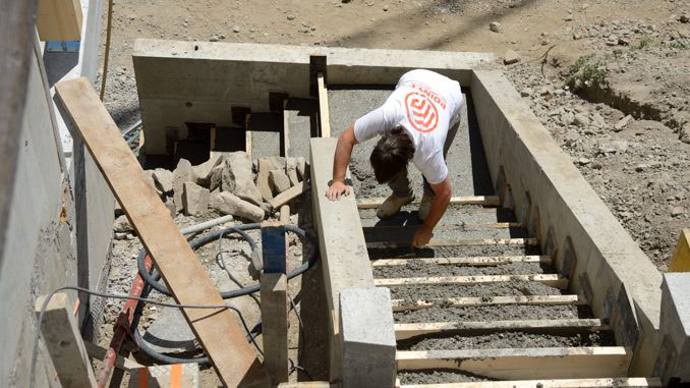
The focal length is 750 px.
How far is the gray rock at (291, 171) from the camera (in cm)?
772.7
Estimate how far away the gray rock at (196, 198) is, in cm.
752.3
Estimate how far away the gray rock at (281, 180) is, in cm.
763.3
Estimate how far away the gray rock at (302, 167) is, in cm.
770.7
